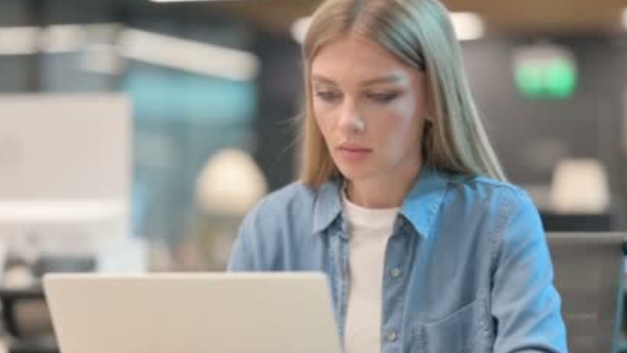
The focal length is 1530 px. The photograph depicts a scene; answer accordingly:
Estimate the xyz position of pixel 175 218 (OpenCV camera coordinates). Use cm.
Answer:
(-127, 38, 1403)

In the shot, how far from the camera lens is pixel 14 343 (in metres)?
4.14

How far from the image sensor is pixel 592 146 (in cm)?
1377

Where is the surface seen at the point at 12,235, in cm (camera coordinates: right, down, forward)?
(-105, 20, 532)

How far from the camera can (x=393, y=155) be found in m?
2.23

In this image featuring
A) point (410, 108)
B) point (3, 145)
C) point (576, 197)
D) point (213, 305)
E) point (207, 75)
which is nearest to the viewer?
point (213, 305)

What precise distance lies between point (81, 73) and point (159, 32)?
1340 mm

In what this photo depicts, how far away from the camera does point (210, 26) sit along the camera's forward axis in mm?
14146

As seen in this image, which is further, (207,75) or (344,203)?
(207,75)

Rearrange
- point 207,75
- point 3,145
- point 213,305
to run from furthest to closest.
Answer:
point 207,75 > point 3,145 > point 213,305

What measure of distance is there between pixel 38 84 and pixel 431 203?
9671 millimetres

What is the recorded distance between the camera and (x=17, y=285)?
4.96 m

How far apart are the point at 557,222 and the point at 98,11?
8.00 m

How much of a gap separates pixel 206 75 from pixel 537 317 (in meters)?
12.6

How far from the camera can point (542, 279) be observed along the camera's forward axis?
2210mm

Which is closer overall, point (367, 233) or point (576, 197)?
point (367, 233)

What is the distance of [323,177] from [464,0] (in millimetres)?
9518

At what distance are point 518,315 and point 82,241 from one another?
10.7 ft

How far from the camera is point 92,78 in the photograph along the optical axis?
12405 millimetres

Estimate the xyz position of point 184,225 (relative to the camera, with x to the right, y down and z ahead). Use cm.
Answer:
(-119, 46, 1416)

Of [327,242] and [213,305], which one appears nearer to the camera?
[213,305]

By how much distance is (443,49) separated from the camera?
2286mm

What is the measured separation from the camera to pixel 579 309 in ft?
8.97
